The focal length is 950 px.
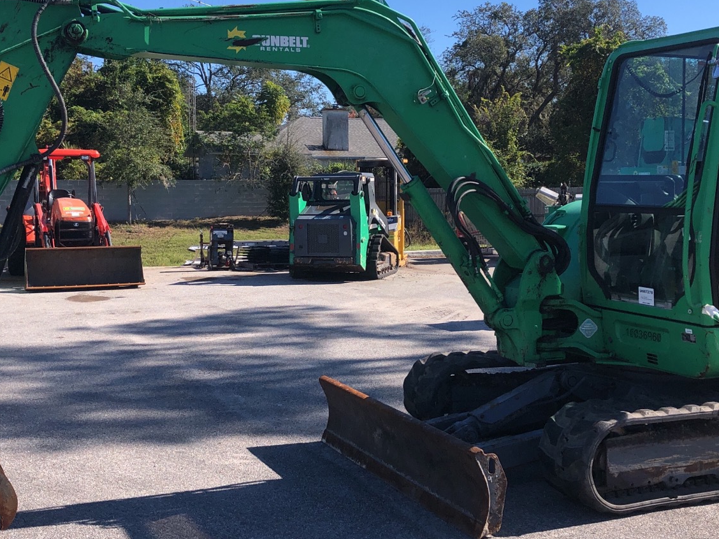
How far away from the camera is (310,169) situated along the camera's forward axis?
38.0 m

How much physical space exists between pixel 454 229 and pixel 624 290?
1.14 m

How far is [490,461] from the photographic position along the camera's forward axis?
16.6 ft

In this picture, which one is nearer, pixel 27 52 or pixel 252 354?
pixel 27 52

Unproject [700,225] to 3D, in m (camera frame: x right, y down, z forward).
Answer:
(1.93, -0.25, 5.34)

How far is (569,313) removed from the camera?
6299 mm

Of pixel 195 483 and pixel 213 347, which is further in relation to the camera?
pixel 213 347

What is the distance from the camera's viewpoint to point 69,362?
10209 mm

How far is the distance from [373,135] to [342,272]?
1299 centimetres

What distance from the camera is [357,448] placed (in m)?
6.40

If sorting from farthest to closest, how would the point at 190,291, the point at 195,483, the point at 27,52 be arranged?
the point at 190,291
the point at 195,483
the point at 27,52

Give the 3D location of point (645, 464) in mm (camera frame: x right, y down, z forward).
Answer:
(1644, 1121, 5491)

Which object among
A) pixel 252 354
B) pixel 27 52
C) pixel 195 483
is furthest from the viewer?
pixel 252 354

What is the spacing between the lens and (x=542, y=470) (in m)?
6.11

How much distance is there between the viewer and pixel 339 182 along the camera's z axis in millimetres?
20519

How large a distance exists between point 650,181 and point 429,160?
4.49ft

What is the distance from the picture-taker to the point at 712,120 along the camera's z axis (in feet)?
17.4

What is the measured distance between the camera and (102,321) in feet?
43.1

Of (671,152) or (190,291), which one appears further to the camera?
(190,291)

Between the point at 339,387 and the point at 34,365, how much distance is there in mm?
4782

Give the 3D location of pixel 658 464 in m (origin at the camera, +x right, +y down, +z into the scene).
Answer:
(1.73, 1.13, 5.52)

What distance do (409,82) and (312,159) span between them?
35.1m

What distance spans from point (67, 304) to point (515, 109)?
27211 millimetres
